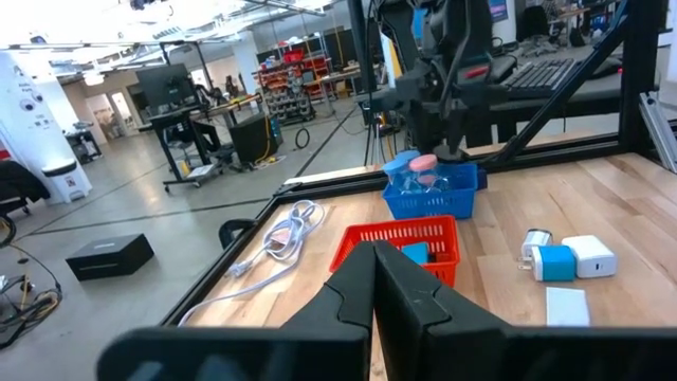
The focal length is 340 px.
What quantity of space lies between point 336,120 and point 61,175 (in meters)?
3.827

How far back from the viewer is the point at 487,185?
2.055ft

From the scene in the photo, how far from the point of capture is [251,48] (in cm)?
491.8

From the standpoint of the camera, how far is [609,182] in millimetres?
537

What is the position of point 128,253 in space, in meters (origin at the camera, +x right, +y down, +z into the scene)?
(-1.643, 0.461, 2.622)

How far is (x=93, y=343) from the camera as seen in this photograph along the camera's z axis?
1.896 metres

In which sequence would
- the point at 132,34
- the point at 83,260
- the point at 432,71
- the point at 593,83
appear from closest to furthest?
the point at 432,71, the point at 593,83, the point at 83,260, the point at 132,34

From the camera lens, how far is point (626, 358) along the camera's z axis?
36 mm

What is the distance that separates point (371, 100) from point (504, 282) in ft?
2.643

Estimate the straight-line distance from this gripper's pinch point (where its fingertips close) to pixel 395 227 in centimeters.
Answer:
37.8

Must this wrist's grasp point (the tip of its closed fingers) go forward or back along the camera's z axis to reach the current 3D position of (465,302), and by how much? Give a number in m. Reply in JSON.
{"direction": "back", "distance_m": 0.044}

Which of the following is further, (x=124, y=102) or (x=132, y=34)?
(x=124, y=102)

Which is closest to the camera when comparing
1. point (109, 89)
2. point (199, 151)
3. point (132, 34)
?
point (199, 151)

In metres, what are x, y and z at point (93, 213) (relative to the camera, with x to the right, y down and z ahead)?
(-3.119, 0.247, 4.270)

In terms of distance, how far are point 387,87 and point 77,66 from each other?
5588 millimetres

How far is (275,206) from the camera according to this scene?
77.7 centimetres

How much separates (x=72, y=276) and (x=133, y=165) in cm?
291.6

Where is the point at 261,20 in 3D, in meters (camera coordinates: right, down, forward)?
(-1.118, -2.426, 4.780)

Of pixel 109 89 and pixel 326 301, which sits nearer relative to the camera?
pixel 326 301

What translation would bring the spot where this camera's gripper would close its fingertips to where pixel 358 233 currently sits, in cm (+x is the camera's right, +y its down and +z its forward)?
(1.4, 3.8, 38.4)

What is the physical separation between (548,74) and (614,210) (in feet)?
2.047

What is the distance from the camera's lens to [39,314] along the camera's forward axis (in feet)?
7.715

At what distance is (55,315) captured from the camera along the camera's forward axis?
228.8 cm

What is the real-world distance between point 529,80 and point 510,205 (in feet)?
1.820

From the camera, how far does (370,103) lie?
1100 millimetres

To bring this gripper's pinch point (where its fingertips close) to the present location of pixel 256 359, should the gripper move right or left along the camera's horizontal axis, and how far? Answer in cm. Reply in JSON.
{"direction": "left", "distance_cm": 1.9}

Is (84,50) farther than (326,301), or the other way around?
(84,50)
